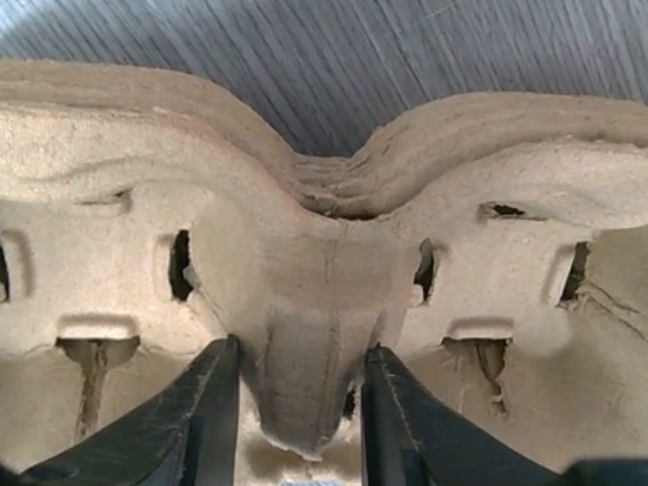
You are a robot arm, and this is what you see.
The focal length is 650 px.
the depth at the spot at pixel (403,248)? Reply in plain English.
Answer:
Close to 13.0 cm.
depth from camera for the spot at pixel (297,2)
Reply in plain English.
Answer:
Estimated at 17.6 cm.
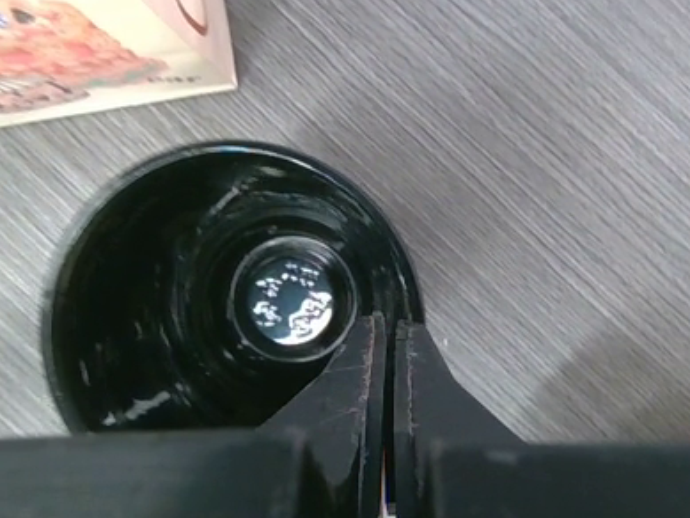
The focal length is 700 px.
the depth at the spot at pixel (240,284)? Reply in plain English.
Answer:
Close to 23.3 cm.
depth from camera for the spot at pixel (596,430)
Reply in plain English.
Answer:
Estimated at 27.9 cm.
